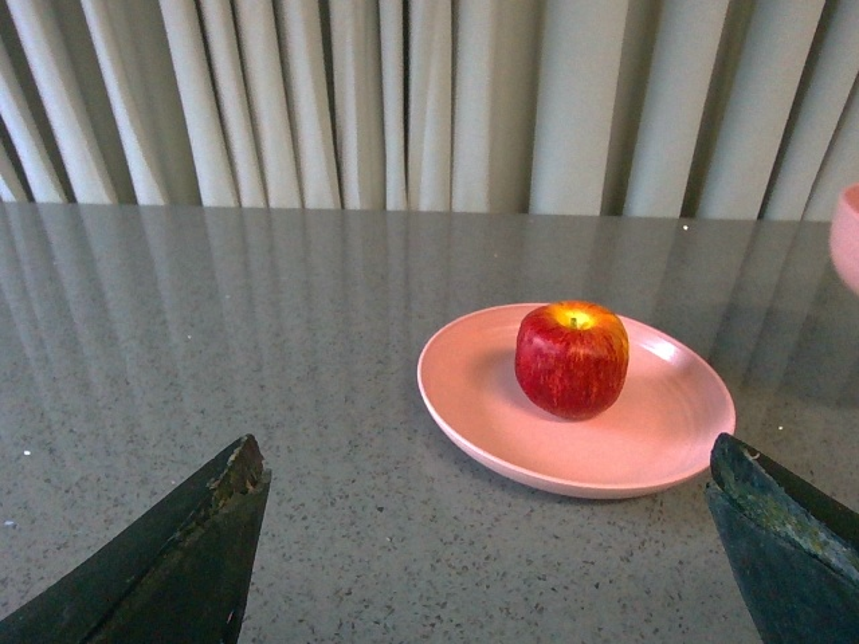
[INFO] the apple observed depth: 0.301 m.
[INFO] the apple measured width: 0.065 m.
